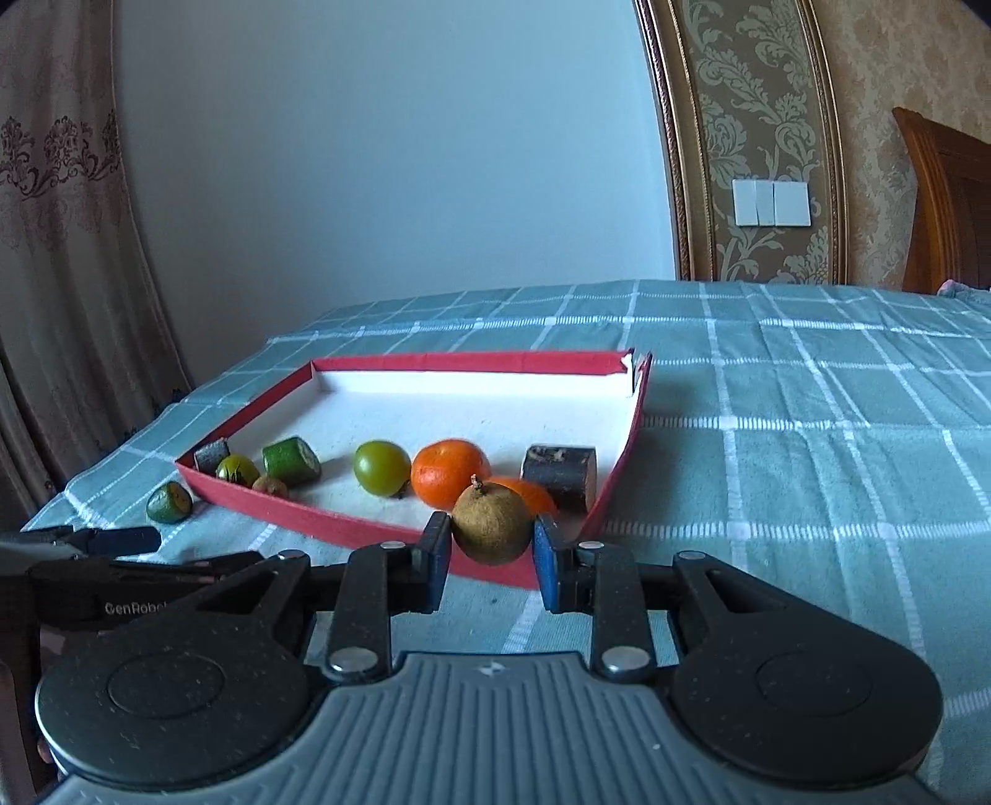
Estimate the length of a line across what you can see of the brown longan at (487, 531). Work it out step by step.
Physical size ≈ 2.4 cm
Opposite edges: (474, 560), (509, 489)
Apparent size = √((509 − 474)² + (560 − 489)²) = 79 px
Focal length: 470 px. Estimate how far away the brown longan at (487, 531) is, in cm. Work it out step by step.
Depth = focal length × physical size ÷ apparent size = 470 × 2.4 ÷ 79 = 14.3 cm
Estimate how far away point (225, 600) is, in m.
0.070
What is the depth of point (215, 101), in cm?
75.4
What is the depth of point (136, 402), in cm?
91.1
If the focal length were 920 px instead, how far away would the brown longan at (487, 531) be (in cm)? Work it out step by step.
Depth = focal length × physical size ÷ apparent size = 920 × 2.4 ÷ 79 = 27.9 cm
